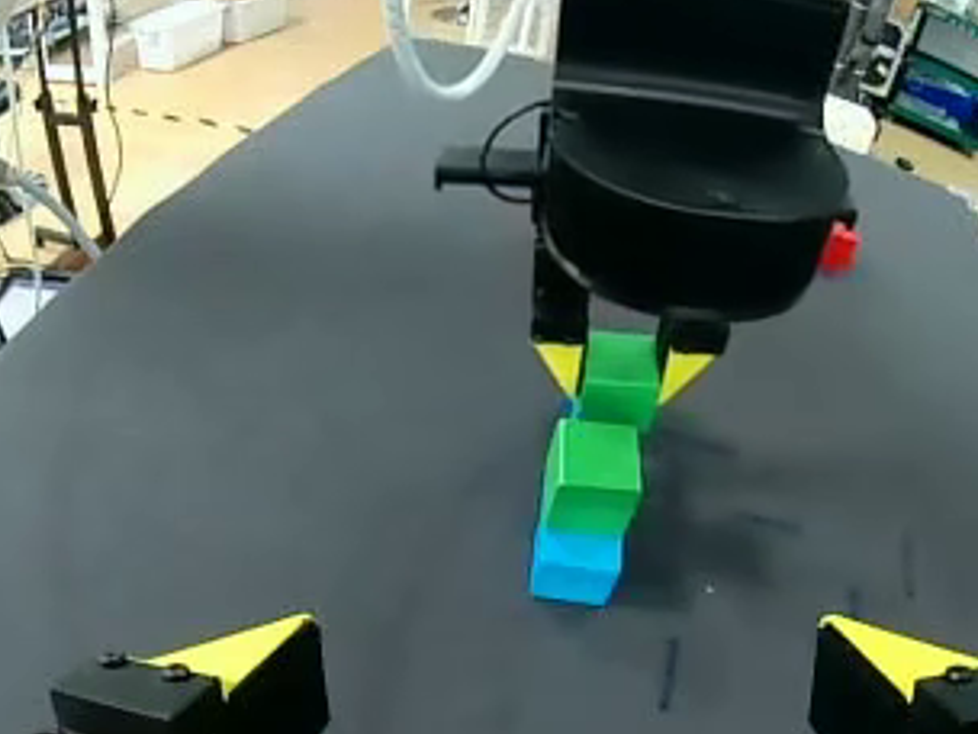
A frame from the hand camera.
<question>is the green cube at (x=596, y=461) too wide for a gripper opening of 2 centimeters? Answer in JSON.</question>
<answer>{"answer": true}</answer>
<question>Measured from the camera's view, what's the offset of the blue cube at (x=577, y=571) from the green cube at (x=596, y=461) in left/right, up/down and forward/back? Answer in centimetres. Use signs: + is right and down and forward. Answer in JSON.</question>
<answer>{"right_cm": -0.7, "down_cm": 4.1, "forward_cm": 0.7}</answer>
